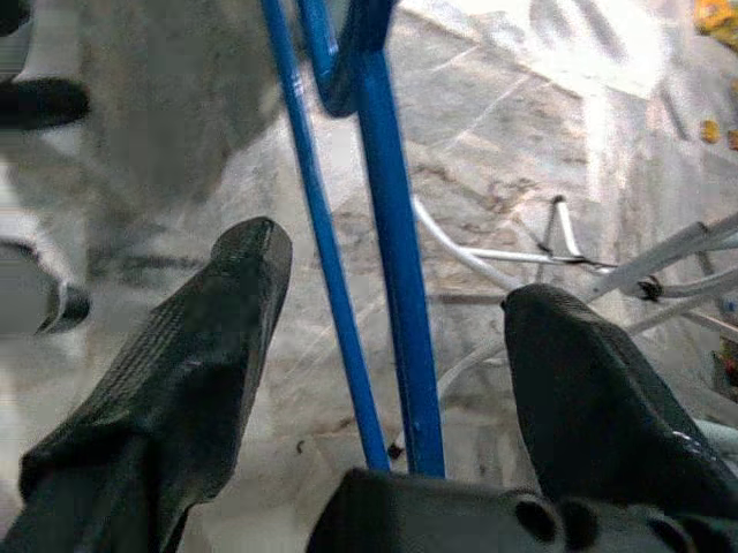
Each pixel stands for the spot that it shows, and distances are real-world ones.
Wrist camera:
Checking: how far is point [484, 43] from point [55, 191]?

0.977 m

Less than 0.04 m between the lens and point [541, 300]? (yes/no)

no

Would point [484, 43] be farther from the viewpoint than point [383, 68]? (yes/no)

yes

